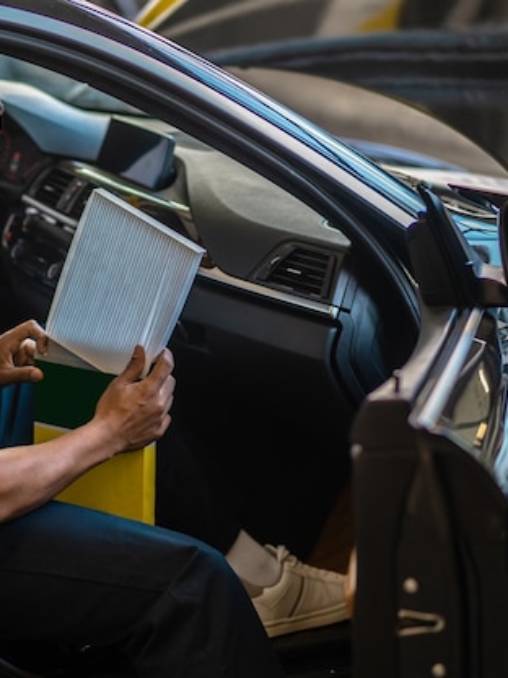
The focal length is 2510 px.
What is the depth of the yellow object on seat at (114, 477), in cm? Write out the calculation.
Opposite edges: (79, 360), (79, 506)
Physical span ≈ 23.2 cm
Apparent span = 506 − 360 = 146 px
Depth = focal length × physical span / apparent span = 2510 × 23.2 / 146 = 398.8 cm
